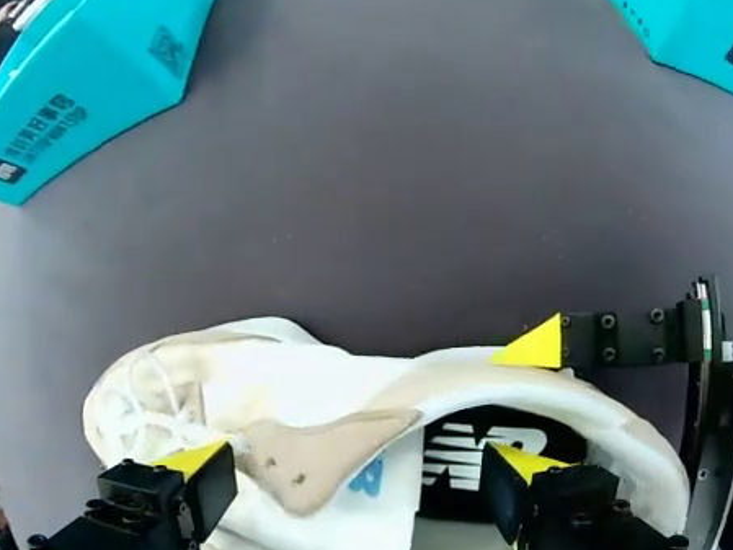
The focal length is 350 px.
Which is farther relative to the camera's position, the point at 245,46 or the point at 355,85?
the point at 245,46

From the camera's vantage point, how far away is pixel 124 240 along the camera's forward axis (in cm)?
22.9

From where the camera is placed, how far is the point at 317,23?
232 mm

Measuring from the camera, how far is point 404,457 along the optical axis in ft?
0.310

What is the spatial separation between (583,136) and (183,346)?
0.259m

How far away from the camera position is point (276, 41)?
0.772ft

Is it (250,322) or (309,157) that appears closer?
(250,322)

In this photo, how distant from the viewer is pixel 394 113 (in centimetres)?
20.2

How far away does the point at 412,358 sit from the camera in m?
0.175

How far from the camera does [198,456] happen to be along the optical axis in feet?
0.273

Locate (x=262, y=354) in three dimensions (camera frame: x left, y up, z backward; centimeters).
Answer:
(4.2, -3.2, -13.2)

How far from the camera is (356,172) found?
19.9cm

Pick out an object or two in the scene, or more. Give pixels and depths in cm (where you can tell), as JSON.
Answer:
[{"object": "soft beige tongue", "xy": [317, 464]}, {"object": "black insole", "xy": [470, 446], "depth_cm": 12.6}]

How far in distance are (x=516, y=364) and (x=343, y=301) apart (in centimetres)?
9.9

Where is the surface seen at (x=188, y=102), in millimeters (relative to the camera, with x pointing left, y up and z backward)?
(149, 153, -242)

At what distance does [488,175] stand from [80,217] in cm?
35.3

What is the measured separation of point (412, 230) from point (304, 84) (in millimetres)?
137

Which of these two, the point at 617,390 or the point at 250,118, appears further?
the point at 250,118
